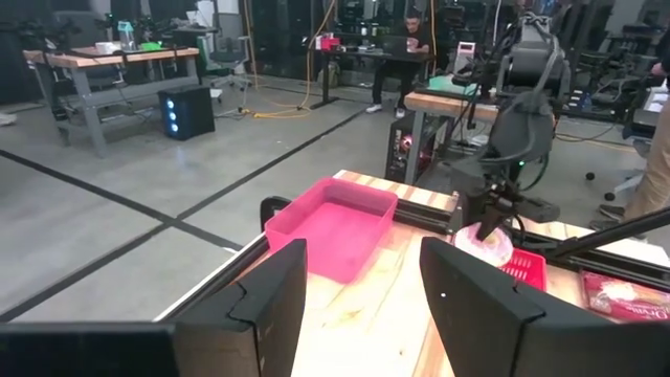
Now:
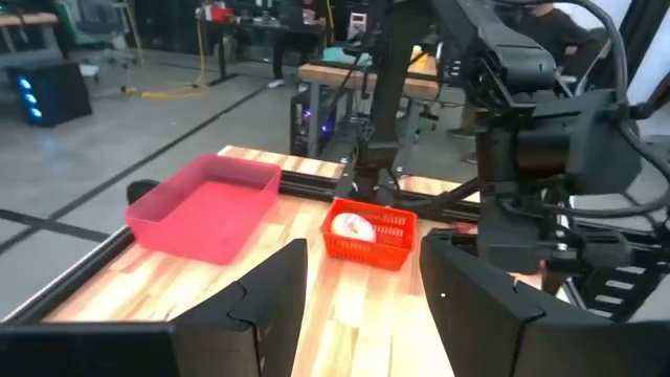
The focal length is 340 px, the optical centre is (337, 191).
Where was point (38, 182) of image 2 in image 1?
[171, 186]
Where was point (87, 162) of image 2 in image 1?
[208, 172]
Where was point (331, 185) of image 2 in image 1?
[444, 218]
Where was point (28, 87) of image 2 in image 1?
[172, 107]
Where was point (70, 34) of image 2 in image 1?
[204, 62]
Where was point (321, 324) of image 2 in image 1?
[441, 358]
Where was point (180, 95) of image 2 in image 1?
[286, 117]
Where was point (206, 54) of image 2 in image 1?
[312, 80]
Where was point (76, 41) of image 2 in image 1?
[207, 68]
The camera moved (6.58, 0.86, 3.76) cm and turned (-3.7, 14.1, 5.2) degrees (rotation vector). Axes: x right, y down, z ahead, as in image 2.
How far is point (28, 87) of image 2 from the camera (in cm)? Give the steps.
In image 1: (172, 107)
Lens distortion: small
With the camera's turn undone = (172, 107) rotated by (3.7, -14.1, -5.2) degrees = (37, 89)
Disparity in x = 37 - 28 = 9 px, too small to triangulate
Depth by eye: about 301.8 cm
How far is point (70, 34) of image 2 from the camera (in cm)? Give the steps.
In image 1: (204, 62)
Lens distortion: small
With the camera's turn undone = (204, 62) rotated by (3.7, -14.1, -5.2) degrees = (74, 34)
Disparity in x = 74 - 70 = 4 px, too small to triangulate
Depth by eye: about 439.5 cm
